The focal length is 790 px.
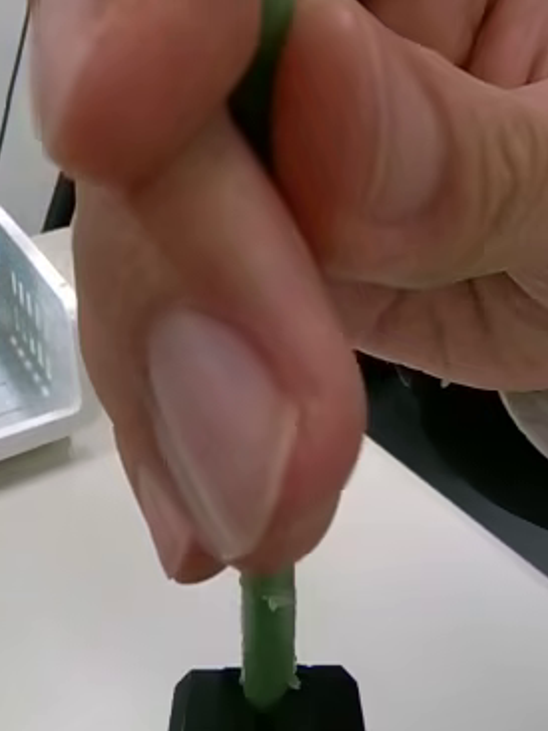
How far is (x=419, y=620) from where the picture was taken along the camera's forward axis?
511 millimetres

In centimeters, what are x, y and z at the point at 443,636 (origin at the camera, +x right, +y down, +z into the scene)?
(10.4, 16.7, 50.1)

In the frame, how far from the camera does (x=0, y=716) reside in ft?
1.503

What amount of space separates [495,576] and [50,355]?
0.397 metres

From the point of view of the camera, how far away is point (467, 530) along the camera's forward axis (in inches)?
22.62

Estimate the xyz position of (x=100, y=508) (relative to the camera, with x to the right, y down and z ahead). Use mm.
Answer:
(-131, 107, 596)

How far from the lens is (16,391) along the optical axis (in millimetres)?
712

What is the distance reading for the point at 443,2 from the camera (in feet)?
0.348

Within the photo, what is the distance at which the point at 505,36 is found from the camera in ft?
0.358

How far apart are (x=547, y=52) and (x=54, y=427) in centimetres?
57.0

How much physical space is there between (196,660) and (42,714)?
0.092 metres

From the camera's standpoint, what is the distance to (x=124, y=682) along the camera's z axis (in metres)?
0.476

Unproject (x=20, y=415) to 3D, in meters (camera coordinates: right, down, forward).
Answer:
(-0.220, 0.042, 0.681)

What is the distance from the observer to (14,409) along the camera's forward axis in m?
0.691

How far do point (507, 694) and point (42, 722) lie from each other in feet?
0.871

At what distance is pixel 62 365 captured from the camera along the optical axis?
0.652 metres
